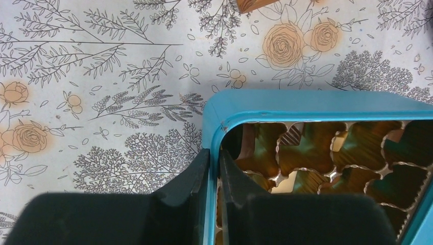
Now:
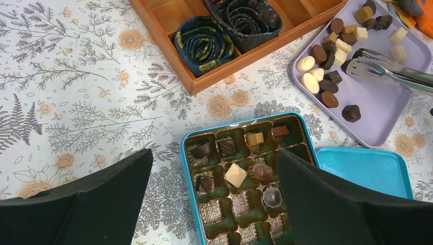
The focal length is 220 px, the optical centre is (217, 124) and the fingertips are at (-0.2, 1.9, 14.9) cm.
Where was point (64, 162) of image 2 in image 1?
[13, 94]
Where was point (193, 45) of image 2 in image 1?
out of view
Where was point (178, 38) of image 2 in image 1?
out of view
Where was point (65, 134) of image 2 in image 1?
[8, 45]
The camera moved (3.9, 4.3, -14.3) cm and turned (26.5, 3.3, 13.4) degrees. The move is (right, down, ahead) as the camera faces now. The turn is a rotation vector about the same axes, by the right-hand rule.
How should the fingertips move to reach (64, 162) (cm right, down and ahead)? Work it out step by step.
Same point in image 1: (13, 94)
Lens distortion: small
Corrected for the turn = (13, 94) rotated by (-26.5, -3.3, -13.4) degrees = (-24, 259)
Shift in y = 259 - 162 = 97 px
Pixels from centre = 259 - 124 = 135 px
Depth = (focal length * move down - pixels from centre * move ahead) / shift = (220 * 4.3 - 135 * (-14.3)) / 97 = (946 - (-1930.5)) / 97 = 2876.5 / 97 = 29.7 cm
Right of the camera ~ -21.0 cm
Down from the camera ~ 5.1 cm
From the fingertips = (right, down, depth) - fingertips = (-21.0, 5.1, 29.7) - (-0.2, 1.9, 14.9) = (-20.8, 3.2, 14.8) cm
Between the fingers? no
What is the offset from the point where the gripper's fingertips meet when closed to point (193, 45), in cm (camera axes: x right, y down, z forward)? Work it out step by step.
Same point in image 1: out of view, so can't triangulate
Depth by eye ~ 33.1 cm
Right of the camera = (x - centre x) * depth / focal length = (193 - 217) * 33.1 / 220 = -3.6 cm
Down from the camera = (y - centre y) * depth / focal length = (45 - 124) * 33.1 / 220 = -11.9 cm
From the fingertips = (right, down, depth) - fingertips = (-3.6, -11.9, 33.1) - (-0.2, 1.9, 14.9) = (-3.4, -13.8, 18.2) cm
Between the fingers? no
